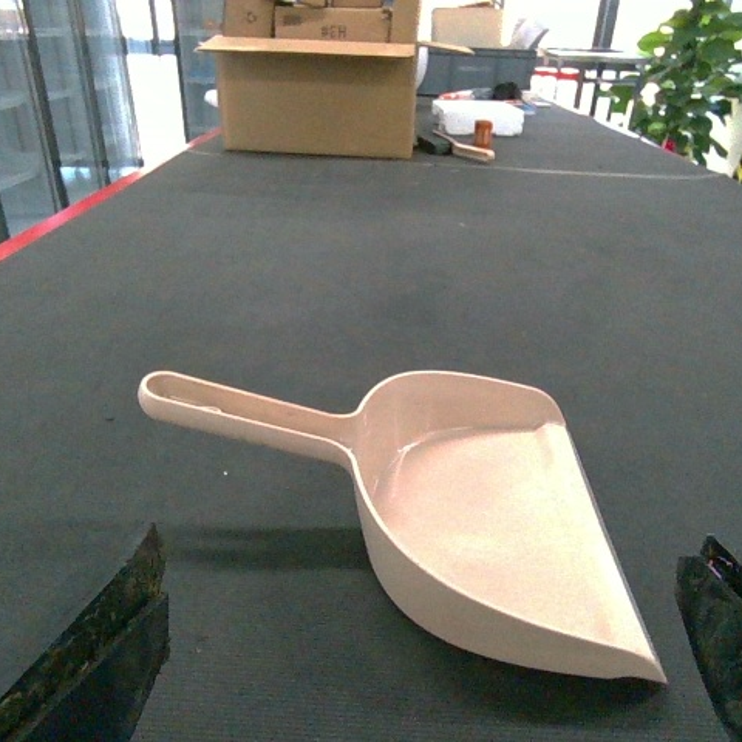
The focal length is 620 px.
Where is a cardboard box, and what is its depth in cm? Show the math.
Pixel: (326, 23)
Opposite edges: (274, 23), (390, 25)
Apparent size = sqrt((390 - 274)^2 + (25 - 23)^2) = 116 px
Actual size ≈ 25.8 cm
Distance from the camera = focal length * actual size / apparent size = 620 * 25.8 / 116 = 137.9 cm
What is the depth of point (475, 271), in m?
0.808
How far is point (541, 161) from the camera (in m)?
1.436
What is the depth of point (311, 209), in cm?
108.2
